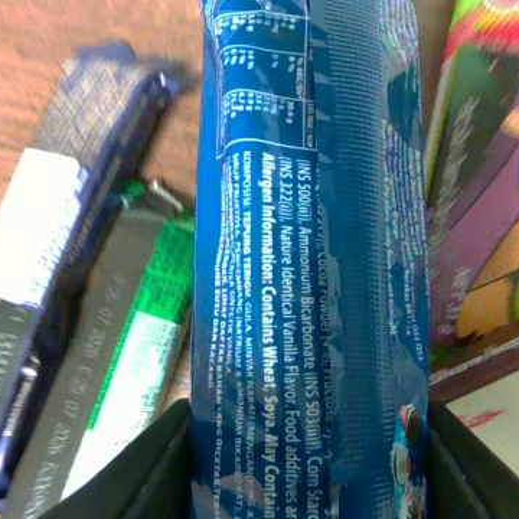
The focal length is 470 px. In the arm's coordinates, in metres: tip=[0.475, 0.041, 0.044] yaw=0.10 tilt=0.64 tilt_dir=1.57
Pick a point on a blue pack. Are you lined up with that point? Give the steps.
Blue pack: at (312, 303)
Going straight down, the gripper lands at: (301, 426)
Error right in the image ≈ 0.000 m
Error up in the image ≈ 0.022 m
Image right, in the arm's axes = (cos(yaw), sin(yaw)) = (cos(0.10), sin(0.10)) = (0.995, 0.100)
Image up, in the arm's axes = (-sin(yaw), cos(yaw)) = (-0.100, 0.995)
Move = error right × image right + error up × image up = 0.000 × (0.995, 0.100) + 0.022 × (-0.100, 0.995) = (-0.002, 0.022) m
New position = tip + move = (0.475, 0.041) + (-0.002, 0.022) = (0.473, 0.063) m
Distance to move = √((-0.002)² + 0.022²) = 0.022 m
Lined up (within 0.02 m)? 0.022 ≥ 0.02, so no
